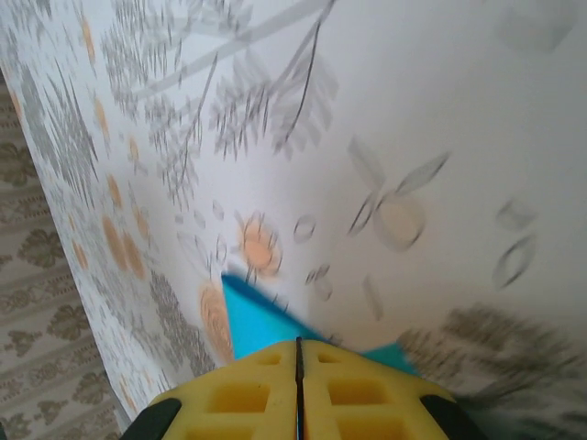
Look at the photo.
spatial distance the surface at 99,390 to the surface at 22,258 - 29 centimetres
proximity winner the surface at 99,390 vs the surface at 356,392 - the surface at 356,392
closer one (the surface at 22,258, the surface at 138,361) - the surface at 138,361
depth to the surface at 315,401 - 6 centimetres
viewer distance to the surface at 355,289 - 8 centimetres
the surface at 243,182 camera depth - 10 centimetres
